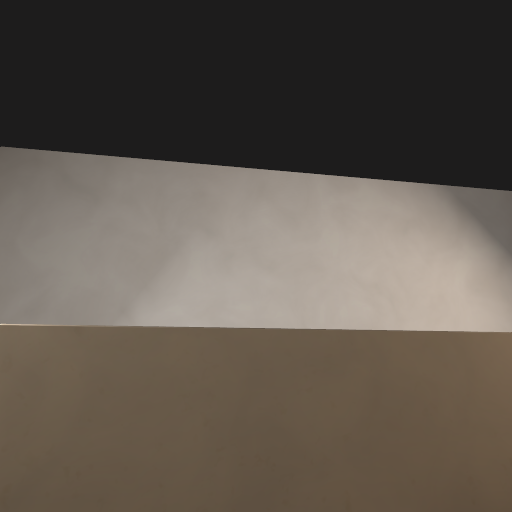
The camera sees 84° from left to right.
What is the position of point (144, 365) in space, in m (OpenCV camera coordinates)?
(-0.422, 0.414, 1.073)

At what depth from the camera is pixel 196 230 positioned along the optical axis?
1.862 m

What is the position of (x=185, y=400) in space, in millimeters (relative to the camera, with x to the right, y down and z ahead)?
(-266, 545, 1070)

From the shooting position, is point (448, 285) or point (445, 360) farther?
point (448, 285)

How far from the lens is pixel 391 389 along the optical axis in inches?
46.48

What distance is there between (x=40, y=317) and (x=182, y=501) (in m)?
1.287

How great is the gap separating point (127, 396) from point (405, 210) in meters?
2.079

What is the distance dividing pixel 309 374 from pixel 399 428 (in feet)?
1.414

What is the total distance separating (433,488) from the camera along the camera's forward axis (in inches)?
44.55

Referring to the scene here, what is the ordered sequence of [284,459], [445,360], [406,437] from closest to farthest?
[284,459] < [406,437] < [445,360]

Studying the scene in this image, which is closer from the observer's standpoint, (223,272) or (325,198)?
(223,272)

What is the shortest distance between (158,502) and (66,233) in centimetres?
150.4

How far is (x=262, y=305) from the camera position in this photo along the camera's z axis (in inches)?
72.07

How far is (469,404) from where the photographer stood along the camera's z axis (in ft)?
3.980

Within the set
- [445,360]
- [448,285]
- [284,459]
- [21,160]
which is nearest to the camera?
[284,459]

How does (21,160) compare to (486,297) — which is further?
(486,297)

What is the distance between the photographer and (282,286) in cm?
187.0

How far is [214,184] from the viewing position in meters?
1.936

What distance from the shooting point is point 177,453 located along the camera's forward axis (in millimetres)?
1035

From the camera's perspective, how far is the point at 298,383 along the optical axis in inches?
44.71

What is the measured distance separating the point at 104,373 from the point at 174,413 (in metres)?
0.299

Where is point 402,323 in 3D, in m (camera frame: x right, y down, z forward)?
(0.999, 0.460, 1.934)

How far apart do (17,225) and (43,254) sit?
0.793 feet
